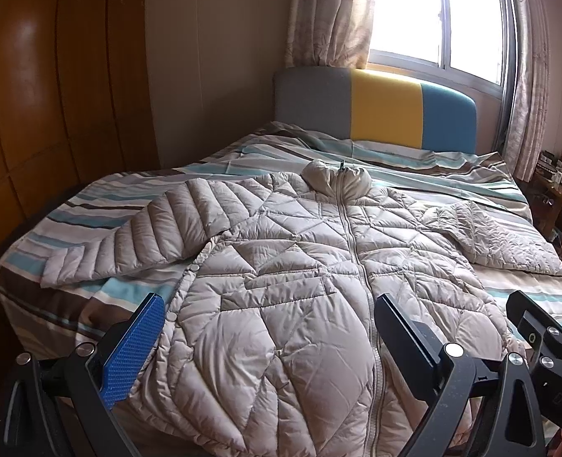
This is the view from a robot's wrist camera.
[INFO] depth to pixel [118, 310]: 31.2 centimetres
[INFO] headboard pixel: [373, 114]
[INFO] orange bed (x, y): not visible
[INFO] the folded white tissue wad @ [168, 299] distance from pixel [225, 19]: not in this picture
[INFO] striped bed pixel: [415, 156]
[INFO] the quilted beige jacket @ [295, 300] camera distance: 30.3 centimetres
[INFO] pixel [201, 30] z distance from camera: 119.3 centimetres
